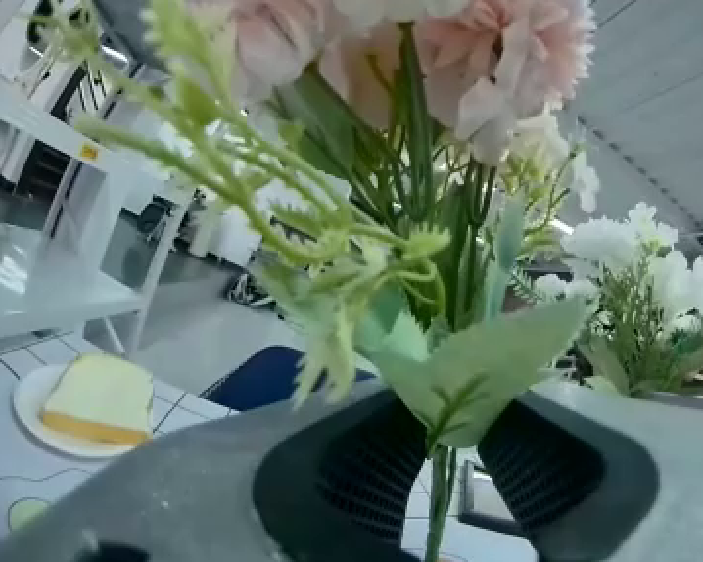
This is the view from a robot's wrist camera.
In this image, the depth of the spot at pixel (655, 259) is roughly 0.15 m.
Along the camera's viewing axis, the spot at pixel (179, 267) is 4.16 m out.
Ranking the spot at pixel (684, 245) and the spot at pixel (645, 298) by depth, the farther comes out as the spot at pixel (684, 245).
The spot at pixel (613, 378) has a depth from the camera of 0.15 m.
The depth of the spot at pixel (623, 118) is 1.46 m.
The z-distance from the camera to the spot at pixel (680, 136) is 1.20 m.
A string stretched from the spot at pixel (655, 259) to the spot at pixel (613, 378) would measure 0.10 m.
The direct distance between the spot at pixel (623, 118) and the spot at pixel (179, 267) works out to 5.40 m.
